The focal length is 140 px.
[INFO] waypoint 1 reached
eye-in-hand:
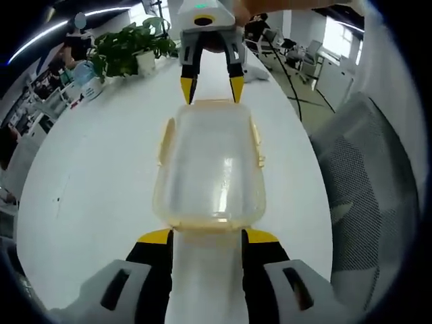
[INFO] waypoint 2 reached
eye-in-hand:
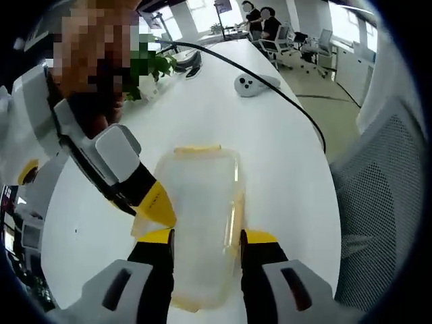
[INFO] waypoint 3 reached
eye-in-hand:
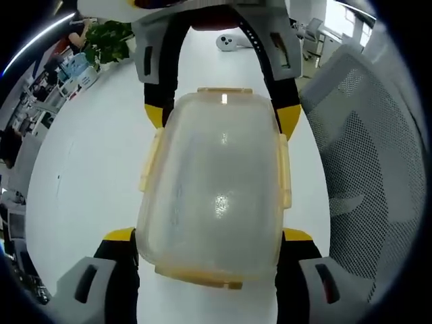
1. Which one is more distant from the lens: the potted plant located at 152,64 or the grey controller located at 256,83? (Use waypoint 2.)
The potted plant, it's more distant.
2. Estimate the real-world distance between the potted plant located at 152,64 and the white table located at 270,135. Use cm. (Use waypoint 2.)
50 cm or so.
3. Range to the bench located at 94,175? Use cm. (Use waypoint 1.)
About 23 cm.
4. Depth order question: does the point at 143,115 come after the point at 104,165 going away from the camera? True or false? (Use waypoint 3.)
true
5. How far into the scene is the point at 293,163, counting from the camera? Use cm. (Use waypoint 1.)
Roughly 23 cm.
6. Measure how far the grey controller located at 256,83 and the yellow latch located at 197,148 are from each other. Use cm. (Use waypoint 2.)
~23 cm
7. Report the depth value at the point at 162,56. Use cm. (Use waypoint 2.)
Roughly 42 cm from the viewpoint.
